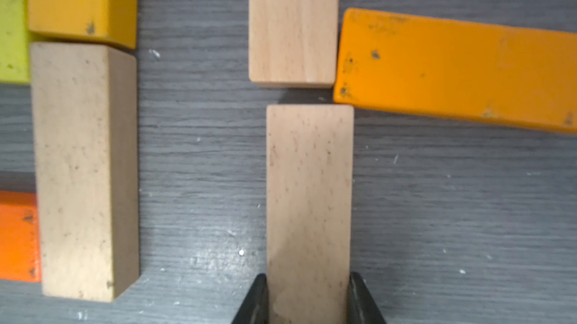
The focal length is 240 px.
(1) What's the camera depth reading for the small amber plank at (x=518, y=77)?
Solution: Approx. 7.8 centimetres.
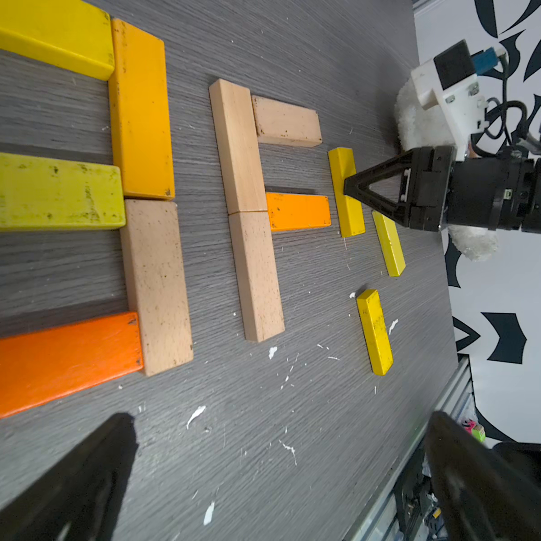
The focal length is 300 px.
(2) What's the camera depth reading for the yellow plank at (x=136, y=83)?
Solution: Approx. 16.9 centimetres.
